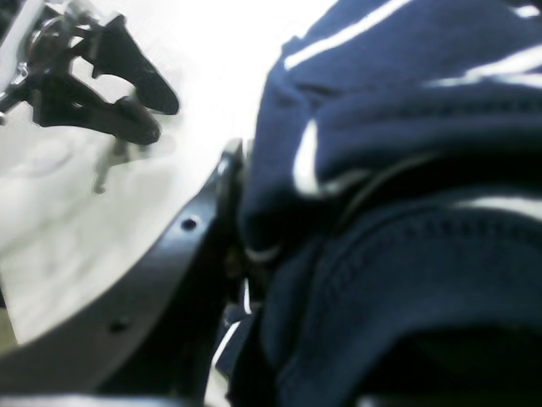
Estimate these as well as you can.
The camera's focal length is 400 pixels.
The depth of the spot at pixel (105, 33) is 30.7 cm.
The spot at pixel (169, 106) is at a depth of 37.1 cm.
The camera sees the spot at pixel (208, 207) at a depth of 9.2 cm.
Along the camera's viewing axis, the spot at pixel (149, 3) is 45.7 cm out.
